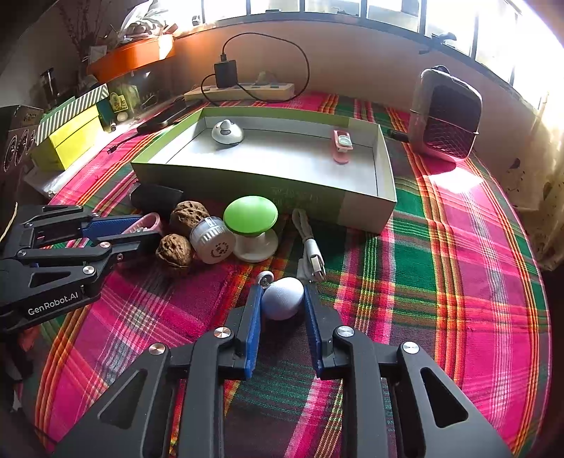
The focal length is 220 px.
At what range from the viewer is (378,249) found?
0.490ft

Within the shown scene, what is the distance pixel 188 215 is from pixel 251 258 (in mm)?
51

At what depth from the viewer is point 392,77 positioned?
13.71 inches

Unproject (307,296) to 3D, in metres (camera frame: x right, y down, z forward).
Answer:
(0.014, 0.031, 0.107)

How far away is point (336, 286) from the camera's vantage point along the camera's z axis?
13.3 centimetres

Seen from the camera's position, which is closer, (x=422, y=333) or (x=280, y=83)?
(x=422, y=333)

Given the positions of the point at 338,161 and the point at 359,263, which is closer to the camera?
the point at 359,263

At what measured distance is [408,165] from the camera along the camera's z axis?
228mm

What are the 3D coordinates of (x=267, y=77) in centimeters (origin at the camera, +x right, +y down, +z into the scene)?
(-3.0, -35.8, 39.3)

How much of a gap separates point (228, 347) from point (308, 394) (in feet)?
0.187

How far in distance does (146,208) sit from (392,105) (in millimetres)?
539

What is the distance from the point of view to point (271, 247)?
14.8 cm

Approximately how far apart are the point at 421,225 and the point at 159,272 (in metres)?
0.217

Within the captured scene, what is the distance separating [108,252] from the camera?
0.324 ft

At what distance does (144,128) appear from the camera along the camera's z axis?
0.305 m

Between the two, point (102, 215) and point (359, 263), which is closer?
point (359, 263)

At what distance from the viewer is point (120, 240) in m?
0.115

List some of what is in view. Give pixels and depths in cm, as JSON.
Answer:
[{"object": "green-topped knob", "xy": [251, 216], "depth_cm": 12.9}, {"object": "box", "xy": [317, 197], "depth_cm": 15.0}, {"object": "pink clip", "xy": [148, 223], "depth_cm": 14.5}, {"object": "pale blue ball", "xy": [283, 297], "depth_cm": 10.6}, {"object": "plaid cloth", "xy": [441, 282], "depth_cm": 12.9}]
